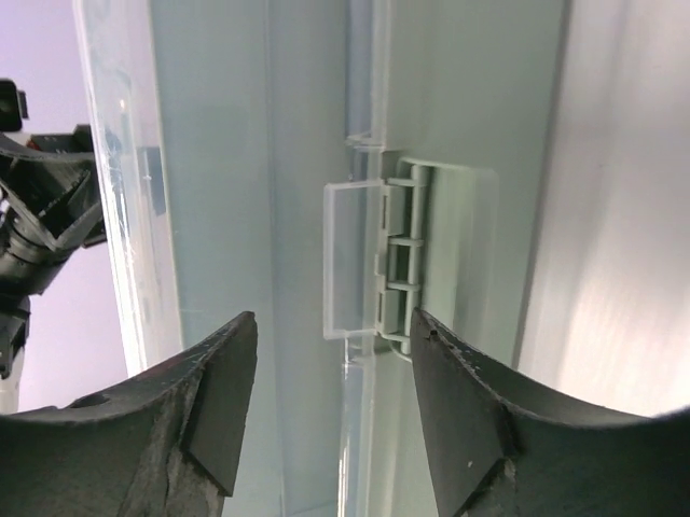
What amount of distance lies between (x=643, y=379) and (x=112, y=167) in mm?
238

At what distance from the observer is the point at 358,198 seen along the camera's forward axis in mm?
168

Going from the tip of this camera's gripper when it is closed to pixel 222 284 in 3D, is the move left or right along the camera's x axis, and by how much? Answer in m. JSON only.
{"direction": "left", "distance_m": 0.051}

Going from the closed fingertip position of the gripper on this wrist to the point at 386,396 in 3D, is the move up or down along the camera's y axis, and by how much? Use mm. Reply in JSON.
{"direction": "down", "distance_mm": 46}

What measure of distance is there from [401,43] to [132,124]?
10.5 cm

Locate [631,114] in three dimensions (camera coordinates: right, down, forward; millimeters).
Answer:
(120, -62, 174)

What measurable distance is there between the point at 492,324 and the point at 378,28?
0.513ft

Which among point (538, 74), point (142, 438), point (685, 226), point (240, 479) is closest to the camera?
point (142, 438)

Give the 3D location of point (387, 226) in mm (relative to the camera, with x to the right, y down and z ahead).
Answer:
(17, -14, 172)

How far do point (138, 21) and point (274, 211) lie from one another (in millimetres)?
85

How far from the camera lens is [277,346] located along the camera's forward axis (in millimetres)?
209

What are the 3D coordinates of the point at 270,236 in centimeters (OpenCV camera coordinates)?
(-3.3, -1.1, 18.8)

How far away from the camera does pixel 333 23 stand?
6.20 inches

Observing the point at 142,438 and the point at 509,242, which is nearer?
the point at 142,438

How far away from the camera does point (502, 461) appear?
6.8 centimetres

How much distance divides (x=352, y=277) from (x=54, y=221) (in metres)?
0.239

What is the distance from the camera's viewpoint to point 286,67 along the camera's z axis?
16.5cm

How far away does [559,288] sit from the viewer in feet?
0.709

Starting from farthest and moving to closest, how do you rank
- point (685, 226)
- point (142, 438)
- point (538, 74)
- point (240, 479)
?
point (240, 479)
point (538, 74)
point (685, 226)
point (142, 438)

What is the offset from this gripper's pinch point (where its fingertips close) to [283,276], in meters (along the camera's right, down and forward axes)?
(-0.025, -0.014, 0.048)

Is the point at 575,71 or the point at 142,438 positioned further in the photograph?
the point at 575,71

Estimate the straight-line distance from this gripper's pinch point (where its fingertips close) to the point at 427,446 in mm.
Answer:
51

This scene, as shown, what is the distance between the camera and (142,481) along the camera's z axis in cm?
6.2

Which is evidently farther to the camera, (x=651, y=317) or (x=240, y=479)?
(x=240, y=479)

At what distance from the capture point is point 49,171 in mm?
287

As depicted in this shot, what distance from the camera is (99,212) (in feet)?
0.958

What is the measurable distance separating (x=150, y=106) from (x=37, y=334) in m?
0.742
